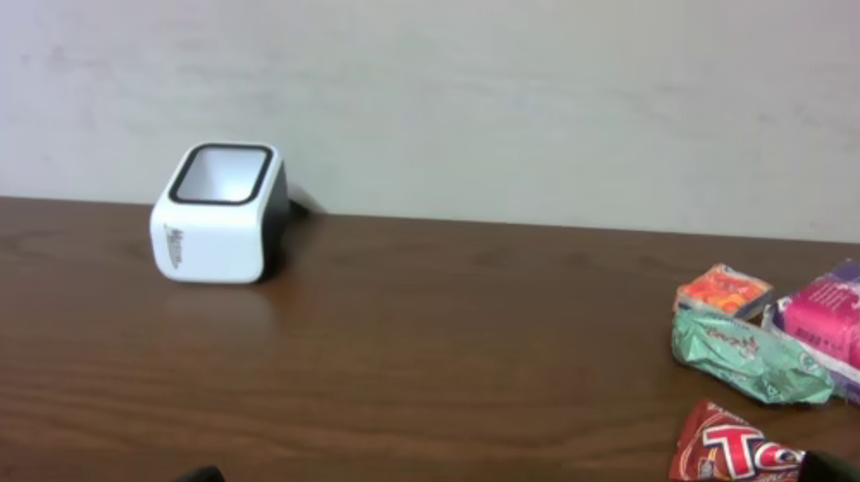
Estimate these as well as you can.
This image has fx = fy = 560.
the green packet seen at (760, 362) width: 0.045 m
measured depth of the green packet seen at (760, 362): 0.380 m
